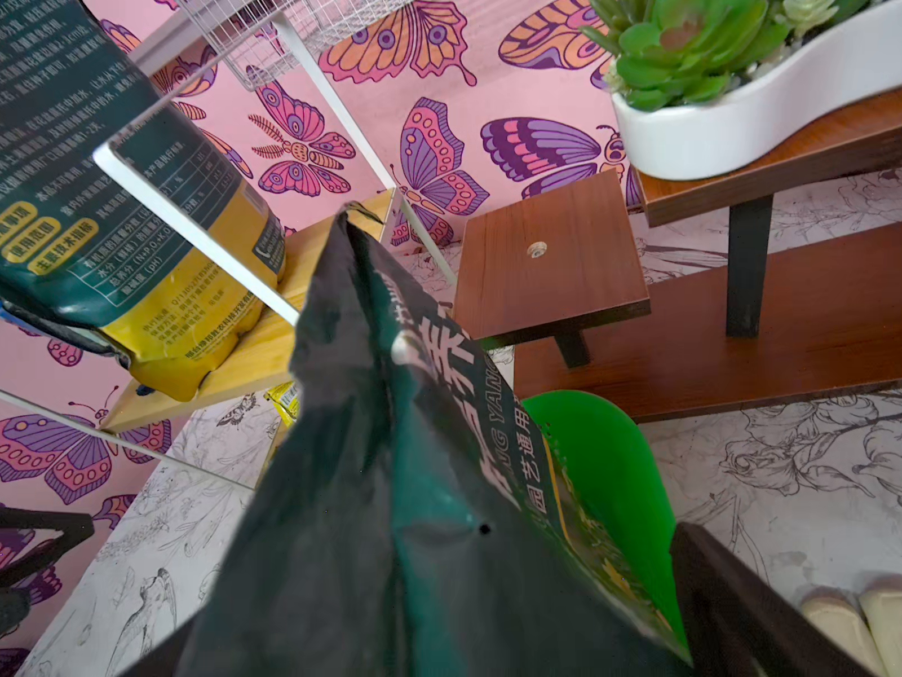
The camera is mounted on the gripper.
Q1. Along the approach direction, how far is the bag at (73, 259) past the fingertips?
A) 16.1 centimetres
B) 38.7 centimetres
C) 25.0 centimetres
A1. A

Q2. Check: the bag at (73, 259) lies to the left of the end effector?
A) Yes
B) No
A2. A

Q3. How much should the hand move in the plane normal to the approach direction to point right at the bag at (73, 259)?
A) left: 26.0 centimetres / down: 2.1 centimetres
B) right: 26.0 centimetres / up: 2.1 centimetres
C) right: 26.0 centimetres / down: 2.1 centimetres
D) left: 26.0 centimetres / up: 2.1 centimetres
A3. D

